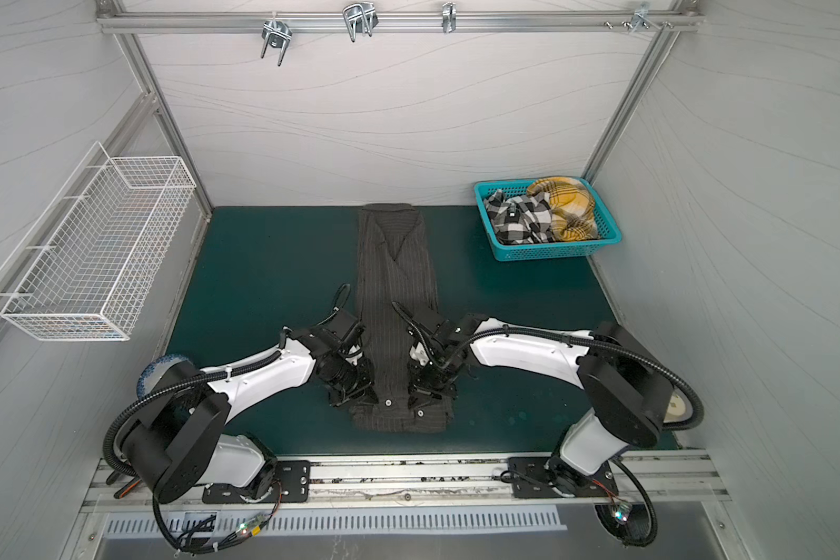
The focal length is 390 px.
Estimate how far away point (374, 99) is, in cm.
99.1
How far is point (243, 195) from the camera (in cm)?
123.4
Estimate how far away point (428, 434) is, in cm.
80.9
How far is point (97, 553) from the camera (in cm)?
68.3
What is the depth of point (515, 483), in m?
0.745
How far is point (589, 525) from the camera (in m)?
0.711
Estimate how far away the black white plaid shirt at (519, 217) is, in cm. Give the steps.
True span ~ 18.3 cm
Edges: (487, 217), (551, 217)
Span in the image = 551 - 487 = 64 px
Depth = focal length * true span / span in the image = 390 * 18.3 / 64 = 111.5 cm
